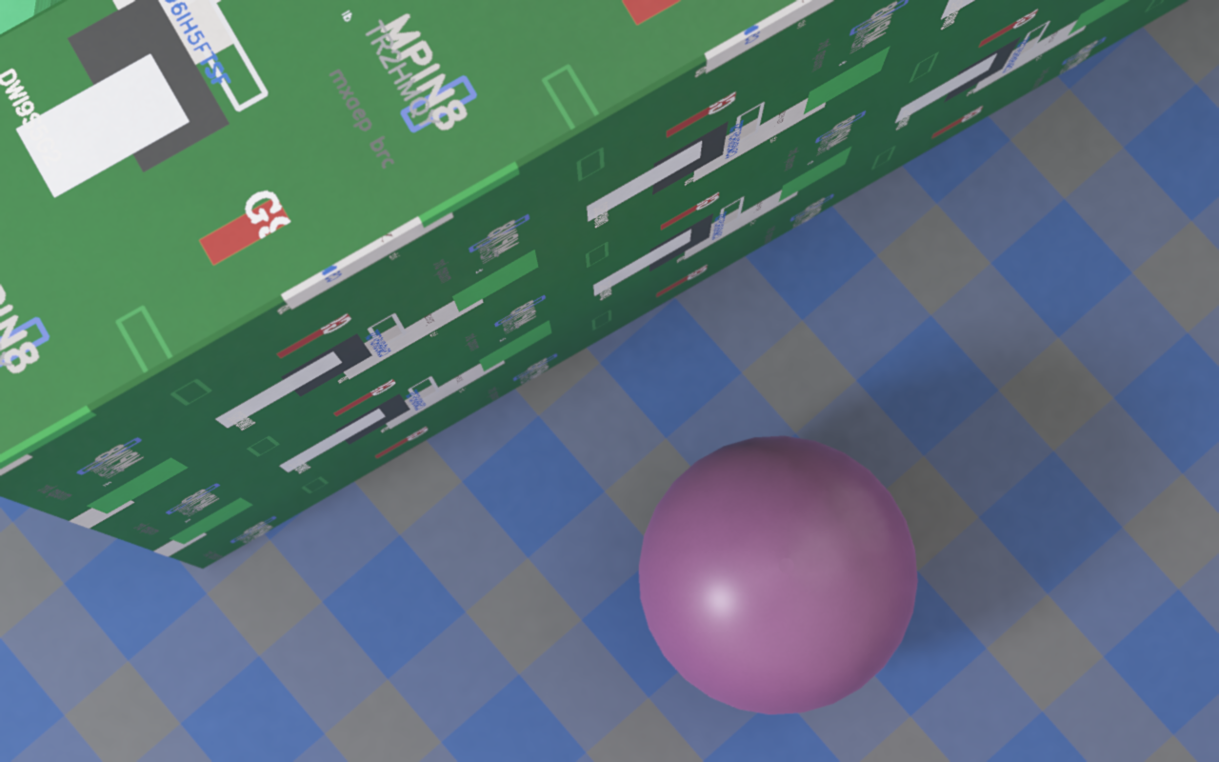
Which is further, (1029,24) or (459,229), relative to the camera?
(1029,24)

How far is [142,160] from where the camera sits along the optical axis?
33.0 cm

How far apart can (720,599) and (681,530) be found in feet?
0.056

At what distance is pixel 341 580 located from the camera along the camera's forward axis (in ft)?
1.661

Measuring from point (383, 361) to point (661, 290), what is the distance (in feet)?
0.344

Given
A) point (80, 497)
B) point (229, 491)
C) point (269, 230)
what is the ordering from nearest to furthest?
point (269, 230) → point (80, 497) → point (229, 491)

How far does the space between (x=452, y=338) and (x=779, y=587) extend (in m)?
0.082

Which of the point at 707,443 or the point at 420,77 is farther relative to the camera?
the point at 707,443

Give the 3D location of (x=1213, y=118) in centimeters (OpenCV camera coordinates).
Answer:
(13.5, -5.8, 51.9)

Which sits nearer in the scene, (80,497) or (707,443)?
(80,497)

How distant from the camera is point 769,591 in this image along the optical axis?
449mm

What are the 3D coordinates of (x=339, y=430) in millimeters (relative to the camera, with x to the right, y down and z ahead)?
(-51, 9, 442)

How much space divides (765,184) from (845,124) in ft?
0.070

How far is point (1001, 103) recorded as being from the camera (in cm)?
51.2

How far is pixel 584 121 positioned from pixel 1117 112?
0.224 meters

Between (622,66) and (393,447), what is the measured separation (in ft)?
0.590

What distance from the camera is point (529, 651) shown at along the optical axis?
0.504 metres

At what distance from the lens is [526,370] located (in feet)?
1.630

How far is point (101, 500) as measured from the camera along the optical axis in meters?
0.384

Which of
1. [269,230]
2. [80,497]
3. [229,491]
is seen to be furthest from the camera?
[229,491]

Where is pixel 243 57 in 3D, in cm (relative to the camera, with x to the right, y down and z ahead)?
(-5.2, -4.6, 33.2)

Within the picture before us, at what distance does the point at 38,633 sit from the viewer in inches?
19.89

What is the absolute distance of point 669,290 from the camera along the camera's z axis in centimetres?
50.2
